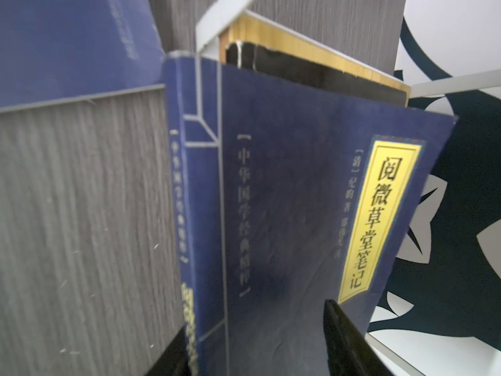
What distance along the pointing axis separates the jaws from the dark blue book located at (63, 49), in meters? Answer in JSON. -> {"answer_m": 0.033}
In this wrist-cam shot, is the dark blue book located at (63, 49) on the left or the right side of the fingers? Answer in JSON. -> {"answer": "left"}
